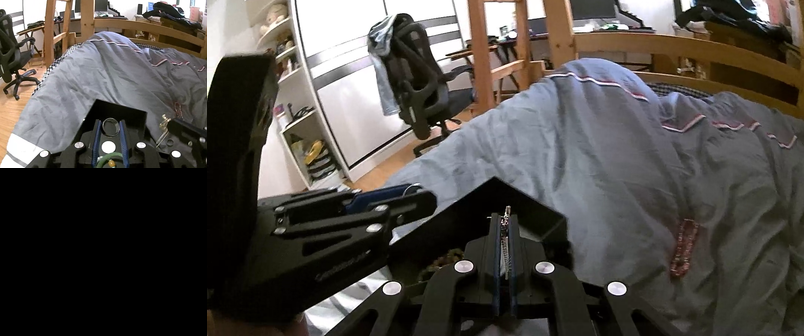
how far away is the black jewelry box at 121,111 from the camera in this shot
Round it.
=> About 24 cm
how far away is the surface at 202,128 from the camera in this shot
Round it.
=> About 22 cm
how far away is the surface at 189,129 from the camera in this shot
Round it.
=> About 9 cm
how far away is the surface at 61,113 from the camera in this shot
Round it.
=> About 25 cm
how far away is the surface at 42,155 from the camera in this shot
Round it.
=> About 6 cm
